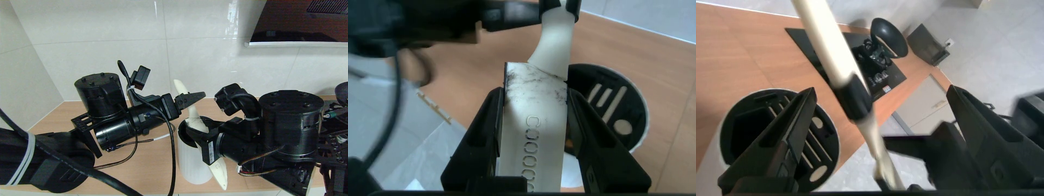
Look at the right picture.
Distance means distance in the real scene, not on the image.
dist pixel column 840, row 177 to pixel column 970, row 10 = 2.1 metres.
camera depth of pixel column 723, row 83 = 0.4 metres.
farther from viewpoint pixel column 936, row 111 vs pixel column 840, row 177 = Pixel column 936, row 111.
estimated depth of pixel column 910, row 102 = 2.2 metres.
